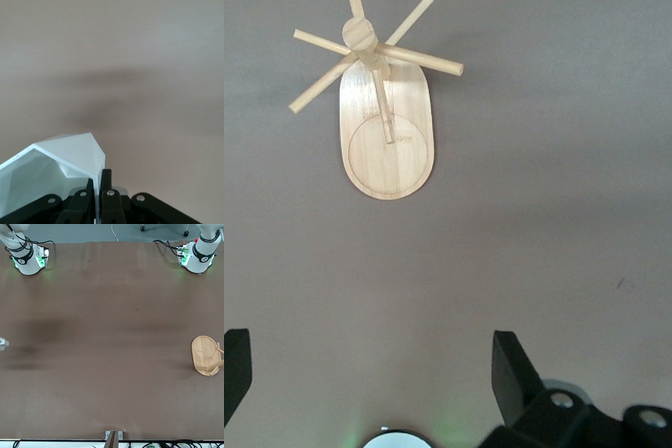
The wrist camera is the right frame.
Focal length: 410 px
Q1. Quick check: fingertips to the rack @ (381, 100), along the approach axis, how far?
A1. Approx. 29 centimeters.

